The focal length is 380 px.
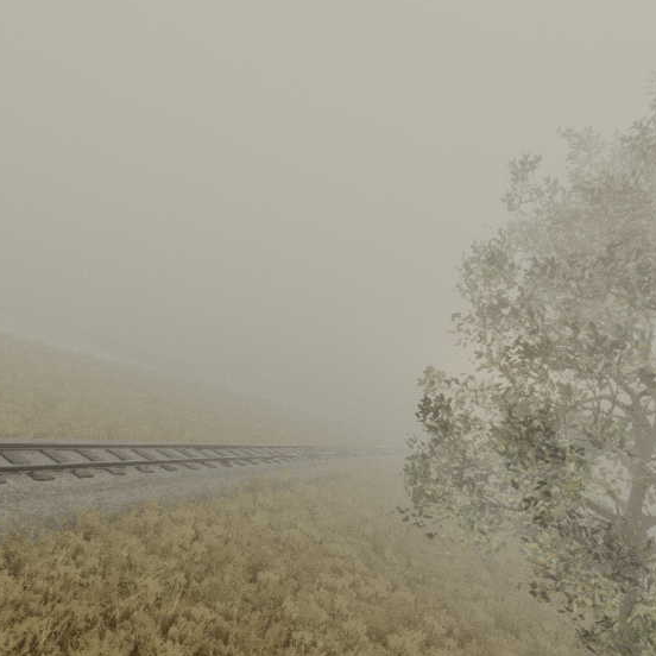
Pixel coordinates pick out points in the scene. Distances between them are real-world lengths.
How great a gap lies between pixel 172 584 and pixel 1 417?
34.1 ft

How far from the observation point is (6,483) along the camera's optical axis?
363 inches

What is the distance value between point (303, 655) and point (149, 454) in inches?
382

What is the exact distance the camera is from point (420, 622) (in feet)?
33.5

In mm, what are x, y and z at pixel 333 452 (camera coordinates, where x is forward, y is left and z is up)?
(30139, -506, -9872)

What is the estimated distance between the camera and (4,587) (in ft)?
21.7

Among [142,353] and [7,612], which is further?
[142,353]

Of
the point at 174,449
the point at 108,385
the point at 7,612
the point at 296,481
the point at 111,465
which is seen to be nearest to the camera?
the point at 7,612

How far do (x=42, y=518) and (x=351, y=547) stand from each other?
899 centimetres

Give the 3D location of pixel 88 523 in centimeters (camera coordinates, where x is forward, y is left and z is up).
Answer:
(886, 535, -441)

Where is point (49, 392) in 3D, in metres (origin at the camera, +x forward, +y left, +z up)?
(20.75, 14.54, -3.43)

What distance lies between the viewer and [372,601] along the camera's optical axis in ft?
33.2

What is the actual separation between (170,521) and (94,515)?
2060 mm

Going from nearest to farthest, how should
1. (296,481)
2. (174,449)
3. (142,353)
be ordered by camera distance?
1. (174,449)
2. (296,481)
3. (142,353)

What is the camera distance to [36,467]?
10.2 metres

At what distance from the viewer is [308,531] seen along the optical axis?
42.3 feet

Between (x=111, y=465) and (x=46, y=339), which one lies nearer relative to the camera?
(x=111, y=465)

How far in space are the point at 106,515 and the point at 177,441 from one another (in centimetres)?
875

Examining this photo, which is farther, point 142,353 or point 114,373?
point 142,353

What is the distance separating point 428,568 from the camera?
12680 millimetres

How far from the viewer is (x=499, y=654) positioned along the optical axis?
9040 millimetres

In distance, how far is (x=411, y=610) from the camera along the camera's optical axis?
10140 millimetres
